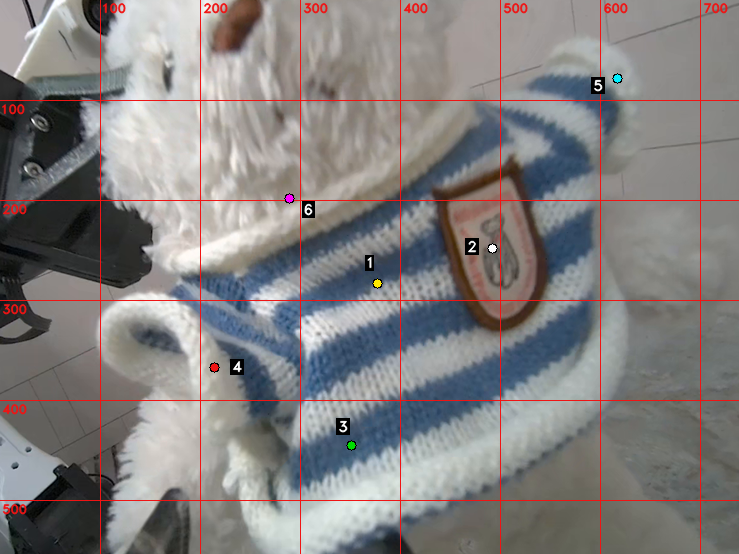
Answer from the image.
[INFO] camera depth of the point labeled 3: 0.085 m
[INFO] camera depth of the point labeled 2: 0.096 m
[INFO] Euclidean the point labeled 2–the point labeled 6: 0.043 m
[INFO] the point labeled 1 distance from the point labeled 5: 0.079 m
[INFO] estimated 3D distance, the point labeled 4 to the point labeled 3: 0.031 m
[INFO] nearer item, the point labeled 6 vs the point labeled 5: the point labeled 6
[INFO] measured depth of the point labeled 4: 0.086 m
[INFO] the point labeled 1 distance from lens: 0.090 m
